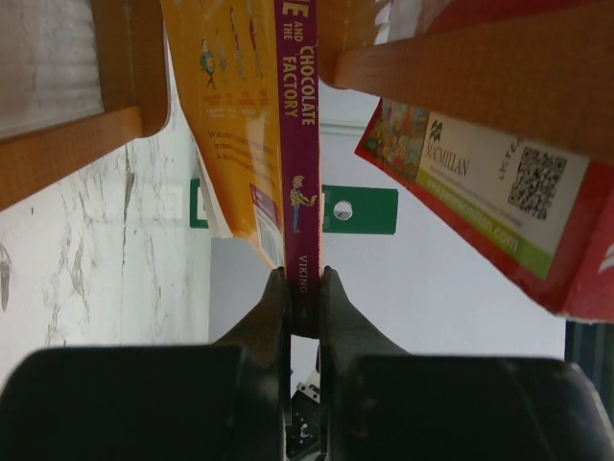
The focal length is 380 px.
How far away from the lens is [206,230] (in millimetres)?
734

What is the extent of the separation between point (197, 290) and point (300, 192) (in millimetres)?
574

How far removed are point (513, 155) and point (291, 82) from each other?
0.059 meters

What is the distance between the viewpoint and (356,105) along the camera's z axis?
31.95 inches

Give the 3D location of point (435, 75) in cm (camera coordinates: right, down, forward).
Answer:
(3.3, -4.2, 10.1)

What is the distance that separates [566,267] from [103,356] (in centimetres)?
7.1

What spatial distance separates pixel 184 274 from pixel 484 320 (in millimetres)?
769

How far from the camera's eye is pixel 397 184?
91.7cm

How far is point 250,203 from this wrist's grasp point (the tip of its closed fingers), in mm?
49

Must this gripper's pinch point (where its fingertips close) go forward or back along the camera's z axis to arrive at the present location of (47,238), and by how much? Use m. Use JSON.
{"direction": "forward", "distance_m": 0.037}

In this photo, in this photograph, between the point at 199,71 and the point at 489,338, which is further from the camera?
the point at 489,338

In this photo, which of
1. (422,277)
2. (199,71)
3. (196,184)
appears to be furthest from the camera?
(422,277)

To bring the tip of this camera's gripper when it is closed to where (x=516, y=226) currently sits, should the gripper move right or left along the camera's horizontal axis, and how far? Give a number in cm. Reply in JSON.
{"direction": "right", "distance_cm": 4.4}

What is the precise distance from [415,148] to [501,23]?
6.1 cm

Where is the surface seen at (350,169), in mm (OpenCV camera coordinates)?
(91, -149, 900)

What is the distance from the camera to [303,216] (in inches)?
4.54

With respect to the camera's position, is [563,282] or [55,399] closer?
[55,399]

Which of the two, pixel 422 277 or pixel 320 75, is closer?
pixel 320 75

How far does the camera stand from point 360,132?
0.894m

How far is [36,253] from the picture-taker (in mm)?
178

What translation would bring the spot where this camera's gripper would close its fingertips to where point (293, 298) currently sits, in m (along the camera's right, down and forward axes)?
(-0.005, 0.002, -0.029)

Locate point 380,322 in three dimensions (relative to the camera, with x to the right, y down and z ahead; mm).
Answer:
(167, 221, 923)

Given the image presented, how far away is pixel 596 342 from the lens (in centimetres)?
214.5

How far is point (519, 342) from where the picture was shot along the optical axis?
971 mm

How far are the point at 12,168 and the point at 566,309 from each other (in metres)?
0.158

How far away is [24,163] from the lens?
0.128 metres

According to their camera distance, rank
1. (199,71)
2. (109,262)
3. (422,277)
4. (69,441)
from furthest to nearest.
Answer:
(422,277), (109,262), (199,71), (69,441)
